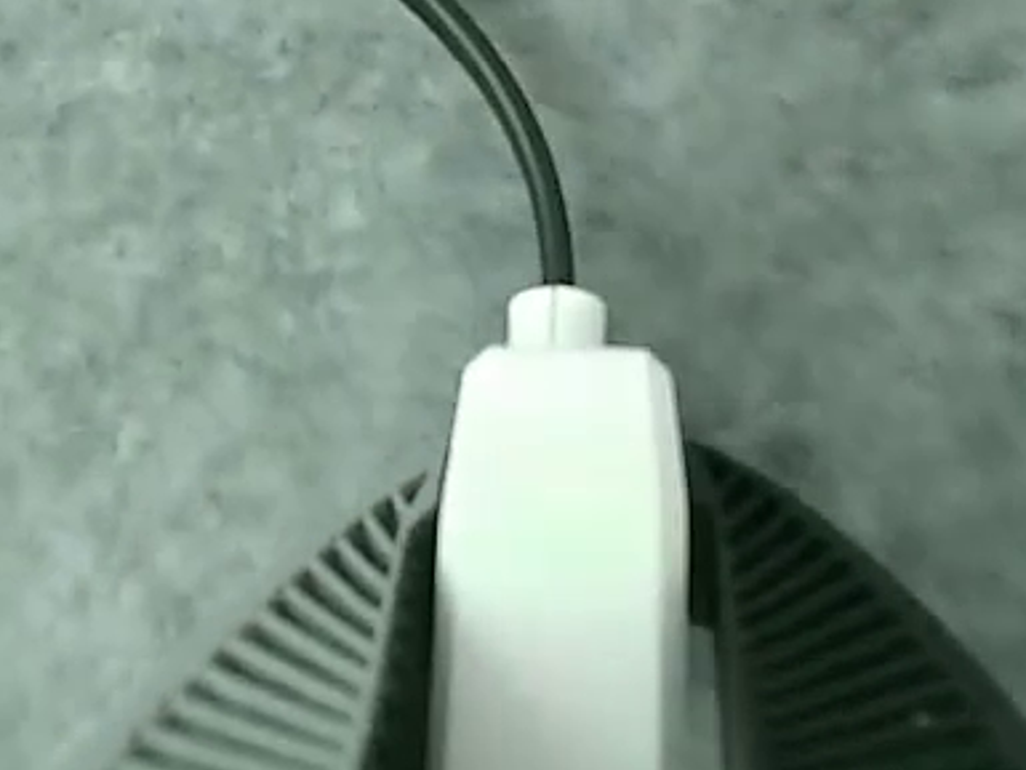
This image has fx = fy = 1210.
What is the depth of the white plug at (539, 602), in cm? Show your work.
True size ≈ 2.1 cm
Opposite edges: (439, 597), (687, 610)
Size in pixels = √((687 − 439)² + (610 − 597)²) = 248 px
Distance from the camera = focal length × true size / size in pixels = 1210 × 2.1 / 248 = 10.2 cm
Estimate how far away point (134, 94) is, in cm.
13.7
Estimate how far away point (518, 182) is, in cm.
13.6
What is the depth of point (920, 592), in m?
0.132
